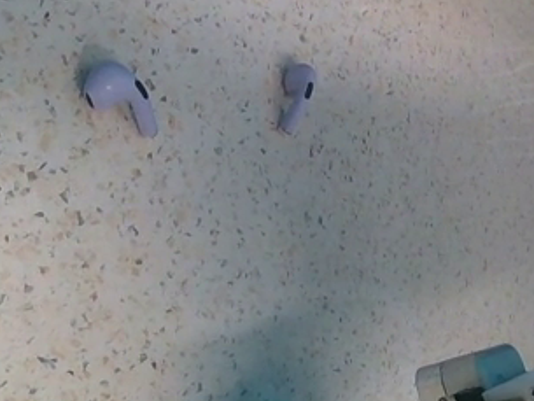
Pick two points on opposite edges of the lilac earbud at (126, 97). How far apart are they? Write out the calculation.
Physical size ≈ 2.5 cm
Opposite edges: (86, 74), (153, 112)
Size in the image = √((153 - 86)² + (112 - 74)²) = 77 px
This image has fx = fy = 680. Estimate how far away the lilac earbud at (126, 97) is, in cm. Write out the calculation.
Depth = focal length × physical size / size in the image = 680 × 2.5 / 77 = 22.1 cm
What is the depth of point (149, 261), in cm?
23.3
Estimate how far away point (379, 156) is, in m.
0.358
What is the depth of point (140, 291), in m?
0.229
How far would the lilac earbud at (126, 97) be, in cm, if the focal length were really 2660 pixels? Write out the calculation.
Depth = focal length × physical size / size in the image = 2660 × 2.5 / 77 = 86.4 cm
